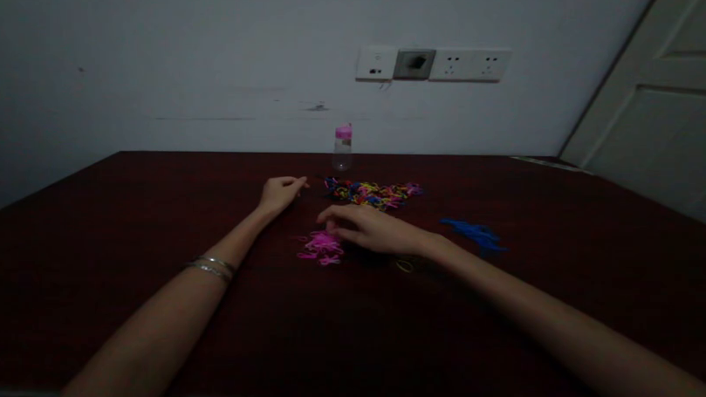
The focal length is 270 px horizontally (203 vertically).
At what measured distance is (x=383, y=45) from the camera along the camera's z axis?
20.98 inches

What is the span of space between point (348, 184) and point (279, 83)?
0.36m

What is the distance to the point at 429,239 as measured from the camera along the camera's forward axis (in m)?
0.34

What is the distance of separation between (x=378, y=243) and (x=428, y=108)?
1.682 ft

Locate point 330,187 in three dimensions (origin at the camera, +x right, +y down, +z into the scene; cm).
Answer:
(-4.7, -3.1, 55.8)

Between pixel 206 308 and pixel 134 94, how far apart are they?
653mm

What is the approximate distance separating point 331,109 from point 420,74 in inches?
9.20

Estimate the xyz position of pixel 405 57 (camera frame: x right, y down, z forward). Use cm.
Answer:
(12.2, -41.3, 55.5)

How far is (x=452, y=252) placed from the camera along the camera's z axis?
1.084 ft

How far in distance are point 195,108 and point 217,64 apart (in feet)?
0.50

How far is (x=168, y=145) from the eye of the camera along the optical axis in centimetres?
61.4

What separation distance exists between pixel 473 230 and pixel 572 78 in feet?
1.88

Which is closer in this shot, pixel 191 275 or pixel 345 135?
pixel 191 275

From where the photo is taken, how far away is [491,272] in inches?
12.80

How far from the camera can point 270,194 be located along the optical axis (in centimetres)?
44.1

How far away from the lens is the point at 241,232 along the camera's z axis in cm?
36.3

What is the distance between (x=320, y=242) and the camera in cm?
41.4

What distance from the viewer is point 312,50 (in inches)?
20.92

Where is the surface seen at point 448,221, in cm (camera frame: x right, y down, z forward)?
(15.1, 4.3, 49.8)
